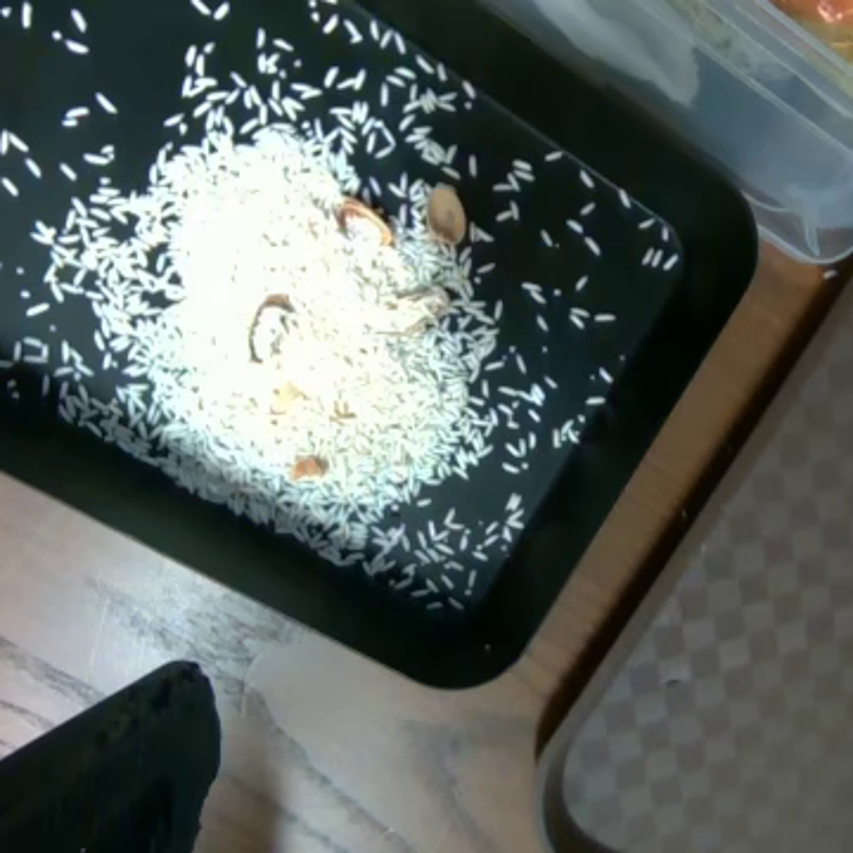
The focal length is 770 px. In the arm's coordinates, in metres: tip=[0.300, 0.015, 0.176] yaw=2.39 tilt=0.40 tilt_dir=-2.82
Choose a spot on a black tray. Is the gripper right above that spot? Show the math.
Black tray: at (453, 652)
Where the gripper would land: (428, 469)
Error right in the image ≈ 0.007 m
Error up in the image ≈ -0.062 m
Image right, in the arm's axes = (cos(yaw), sin(yaw)) = (cos(2.39), sin(2.39)) = (-0.731, 0.683)
Image up, in the arm's axes = (-sin(yaw), cos(yaw)) = (-0.683, -0.731)
Move = error right × image right + error up × image up = 0.007 × (-0.731, 0.683) + (-0.062) × (-0.683, -0.731) = (0.037, 0.050) m
Target = tip + move = (0.300, 0.015) + (0.037, 0.050) = (0.337, 0.065) m
Length of the move = √(0.037² + 0.050²) = 0.062 m
Lined up (within 0.02 m)? 0.062 ≥ 0.02, so no
